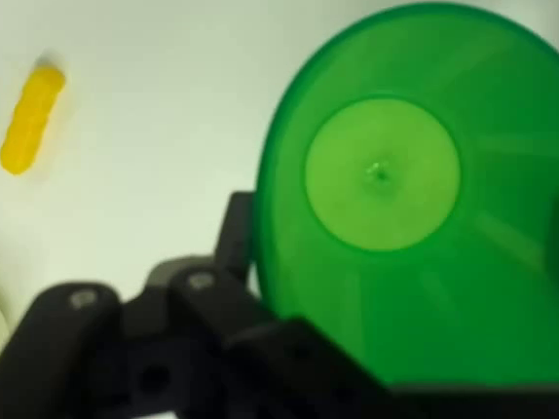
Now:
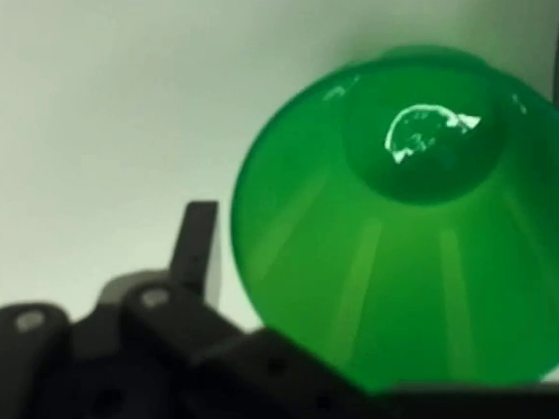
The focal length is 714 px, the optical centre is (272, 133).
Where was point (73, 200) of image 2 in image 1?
[184, 178]
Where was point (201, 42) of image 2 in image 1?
[294, 49]
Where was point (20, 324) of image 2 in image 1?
on the gripper
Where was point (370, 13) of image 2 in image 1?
hidden
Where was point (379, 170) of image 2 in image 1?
moved
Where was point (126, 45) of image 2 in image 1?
[231, 52]
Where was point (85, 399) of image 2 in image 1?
on the gripper
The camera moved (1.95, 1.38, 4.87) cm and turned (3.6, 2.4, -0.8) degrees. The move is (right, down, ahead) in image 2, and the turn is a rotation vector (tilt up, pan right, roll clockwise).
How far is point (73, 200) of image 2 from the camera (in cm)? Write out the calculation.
In image 1: (184, 178)
Lens distortion: small
Without the rotation = (184, 178) rotated by (-3.6, -2.4, 0.8) degrees = (152, 222)
Disparity in x = 152 − 73 = 79 px
Pixels from centre = 152 − 272 = -120 px
Depth = (focal length × move right − pixels from centre × move ahead) / disparity = (714 × 1.95 − (-120) × 4.87) / 79 = (1392.3 − (-584.4)) / 79 = 1976.7 / 79 = 25.0 cm
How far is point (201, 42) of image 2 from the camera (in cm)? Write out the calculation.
In image 1: (294, 49)
Lens distortion: small
Without the rotation = (294, 49) rotated by (-3.6, -2.4, 0.8) degrees = (265, 94)
Disparity in x = 265 − 201 = 64 px
Pixels from centre = 265 − 272 = -7 px
Depth = (focal length × move right − pixels from centre × move ahead) / disparity = (714 × 1.95 − (-7) × 4.87) / 64 = (1392.3 − (-34.09)) / 64 = 1426.39 / 64 = 22.3 cm
